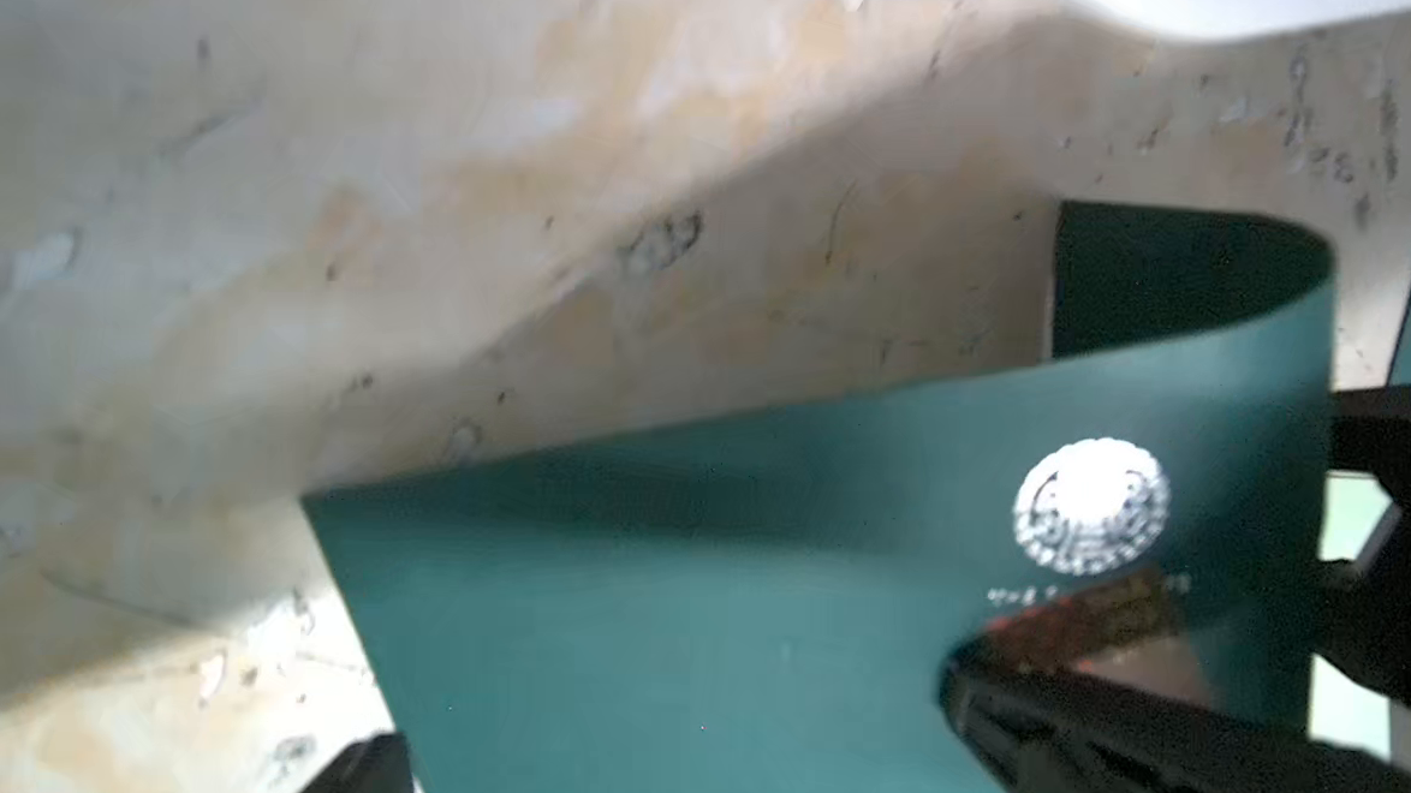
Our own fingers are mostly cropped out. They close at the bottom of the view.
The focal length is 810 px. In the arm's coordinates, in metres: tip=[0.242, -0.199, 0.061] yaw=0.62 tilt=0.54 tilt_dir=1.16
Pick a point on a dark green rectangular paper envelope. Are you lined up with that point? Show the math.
Dark green rectangular paper envelope: pixel (737, 660)
Going straight down, the gripper lands at: (640, 637)
Error right in the picture ~ 0.014 m
Error up in the picture ~ -0.005 m
Picture right, in the arm's axes = (cos(yaw), sin(yaw)) = (cos(0.62), sin(0.62)) = (0.814, 0.581)
Picture up, in the arm's axes = (-sin(yaw), cos(yaw)) = (-0.581, 0.814)
Move = error right * picture right + error up * picture up = 0.014 * (0.814, 0.581) + (-0.005) * (-0.581, 0.814) = (0.014, 0.004) m
Target = tip + move = (0.242, -0.199) + (0.014, 0.004) = (0.256, -0.195) m
Distance to move = sqrt(0.014**2 + 0.004**2) = 0.015 m
Lined up (within 0.02 m)? 0.015 < 0.02, so yes
